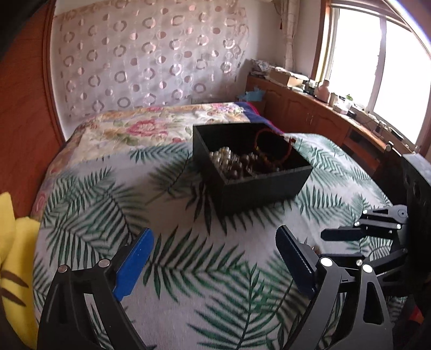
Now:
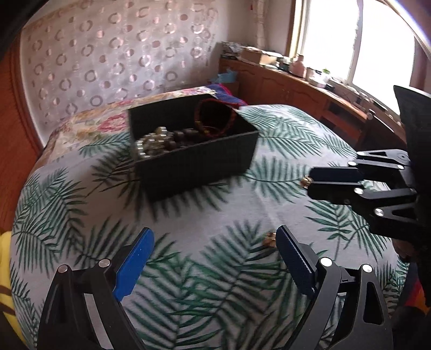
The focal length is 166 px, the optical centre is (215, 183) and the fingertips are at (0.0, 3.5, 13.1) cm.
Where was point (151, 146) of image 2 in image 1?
[222, 167]
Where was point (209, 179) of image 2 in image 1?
[269, 201]
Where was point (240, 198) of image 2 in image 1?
[291, 219]
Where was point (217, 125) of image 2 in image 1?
[271, 153]
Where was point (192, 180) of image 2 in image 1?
[257, 202]
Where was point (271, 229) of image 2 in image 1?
[314, 245]
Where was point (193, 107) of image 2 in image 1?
[252, 135]
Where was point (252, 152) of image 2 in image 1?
[303, 183]
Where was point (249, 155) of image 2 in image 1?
[301, 186]
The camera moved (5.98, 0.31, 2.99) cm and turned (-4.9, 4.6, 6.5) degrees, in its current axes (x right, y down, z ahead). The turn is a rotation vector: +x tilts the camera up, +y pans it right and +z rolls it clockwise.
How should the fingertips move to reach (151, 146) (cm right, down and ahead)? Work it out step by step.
In image 1: (222, 167)
Lens distortion: too large to triangulate
Depth ≈ 18.5 cm
Right of the camera ≈ -7.6 cm
Down from the camera ≈ -4.4 cm
Offset = (right, down, depth) − fingertips = (-7.6, -4.4, 18.5) − (0.0, 3.5, 13.1) = (-7.6, -7.9, 5.4) cm
Between the fingers? no
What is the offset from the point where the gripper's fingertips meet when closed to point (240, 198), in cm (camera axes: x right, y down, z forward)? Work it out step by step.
In image 1: (291, 219)
Lens distortion: too large to triangulate
Depth ≈ 17.4 cm
Right of the camera = (x − centre x) × depth / focal length = (240 − 215) × 17.4 / 166 = 2.6 cm
Down from the camera = (y − centre y) × depth / focal length = (198 − 183) × 17.4 / 166 = 1.6 cm
Offset = (right, down, depth) − fingertips = (2.6, 1.6, 17.4) − (0.0, 3.5, 13.1) = (2.6, -1.9, 4.3) cm
Between the fingers? no
